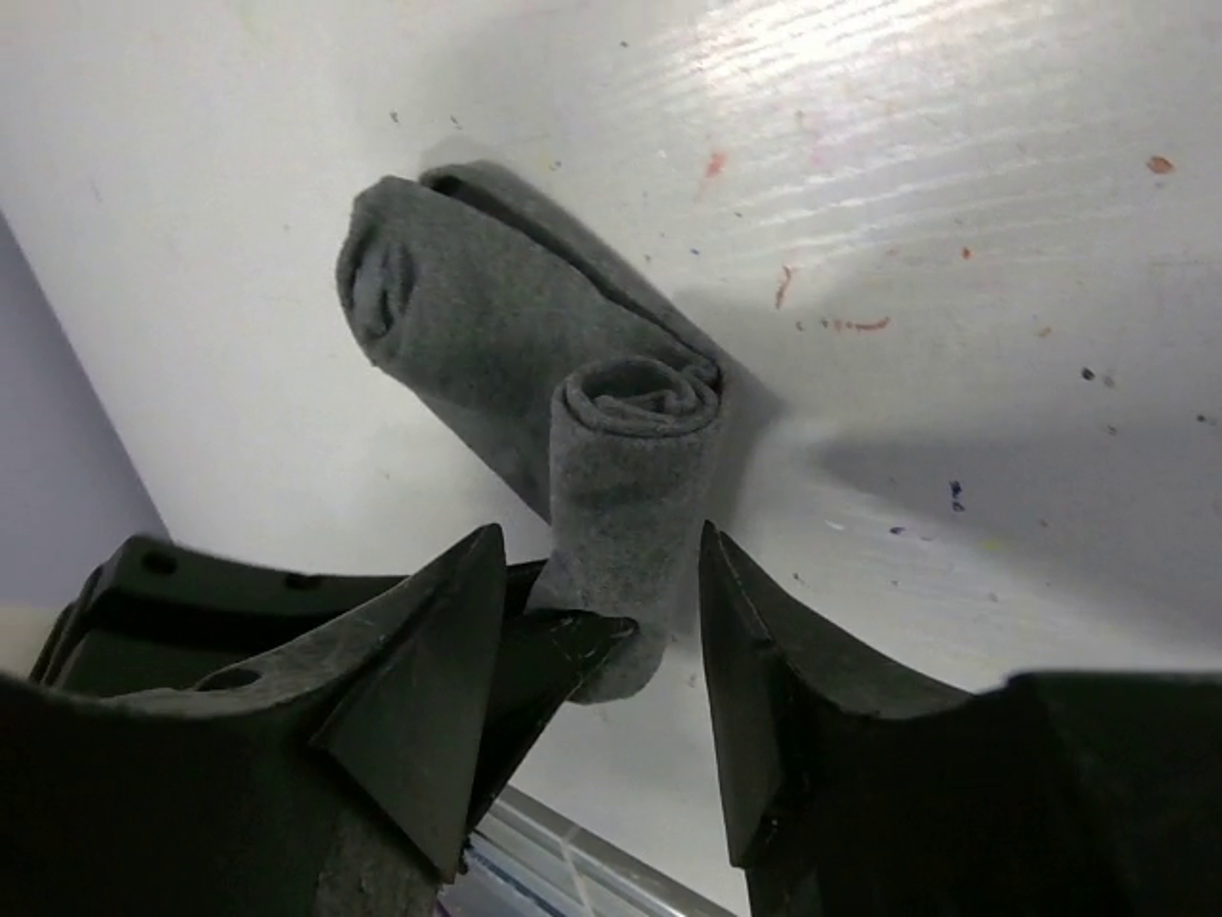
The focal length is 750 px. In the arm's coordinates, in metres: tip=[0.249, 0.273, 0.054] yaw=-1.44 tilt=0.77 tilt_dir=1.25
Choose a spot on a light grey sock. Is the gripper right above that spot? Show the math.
Light grey sock: at (579, 383)
Spot straight below the gripper: (653, 510)
Gap right in the picture ≈ -0.018 m
Gap up in the picture ≈ 0.026 m
Picture right, in the arm's axes = (cos(yaw), sin(yaw)) = (cos(-1.44), sin(-1.44)) = (0.130, -0.991)
Picture up, in the arm's axes = (-sin(yaw), cos(yaw)) = (0.991, 0.130)
Move = gap right × picture right + gap up × picture up = -0.018 × (0.130, -0.991) + 0.026 × (0.991, 0.130) = (0.023, 0.021) m
Goal = tip + move = (0.249, 0.273) + (0.023, 0.021) = (0.272, 0.294) m
Length of the move = √(0.023² + 0.021²) = 0.031 m
Lined up (within 0.02 m)? 0.031 ≥ 0.02, so no
